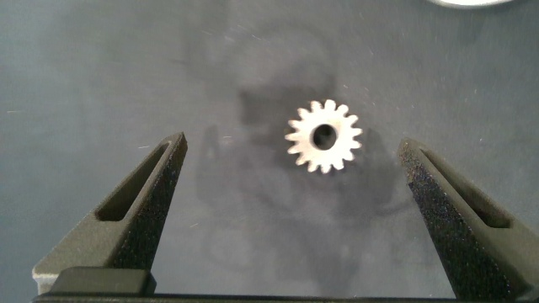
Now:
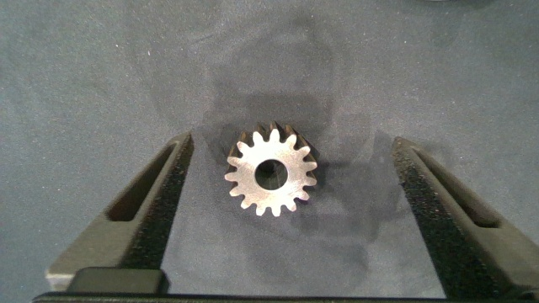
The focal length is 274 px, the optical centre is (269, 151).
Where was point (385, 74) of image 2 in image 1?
[418, 64]
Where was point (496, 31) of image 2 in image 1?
[515, 32]
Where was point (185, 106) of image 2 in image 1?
[253, 82]
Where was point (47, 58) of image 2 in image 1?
[150, 39]
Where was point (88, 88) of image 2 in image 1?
[178, 64]
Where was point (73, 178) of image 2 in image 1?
[156, 136]
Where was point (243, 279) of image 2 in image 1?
[285, 237]
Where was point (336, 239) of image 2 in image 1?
[368, 206]
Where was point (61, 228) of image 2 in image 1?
hidden
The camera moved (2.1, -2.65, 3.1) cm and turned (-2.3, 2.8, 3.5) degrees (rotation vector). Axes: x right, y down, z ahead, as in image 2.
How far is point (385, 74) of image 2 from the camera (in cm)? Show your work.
Same point in image 1: (418, 64)
Lens distortion: small
Without the rotation = (418, 64) rotated by (2.3, -2.8, -3.5) degrees = (397, 46)
Shift in y = 46 - 74 = -28 px
Pixels from centre = 46 - 151 = -105 px
Depth = (focal length * move down - pixels from centre * move ahead) / shift = (274 * (-2.65) - (-105) * 3.1) / (-28) = (-726.1 - (-325.5)) / (-28) = -400.6 / (-28) = 14.3 cm
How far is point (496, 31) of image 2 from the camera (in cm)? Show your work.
Same point in image 1: (515, 32)
Lens distortion: small
Without the rotation = (515, 32) rotated by (2.3, -2.8, -3.5) degrees = (488, 10)
Shift in y = 10 - 31 = -21 px
Pixels from centre = 10 - 151 = -141 px
Depth = (focal length * move down - pixels from centre * move ahead) / shift = (274 * (-2.65) - (-141) * 3.1) / (-21) = (-726.1 - (-437.1)) / (-21) = -289 / (-21) = 13.8 cm
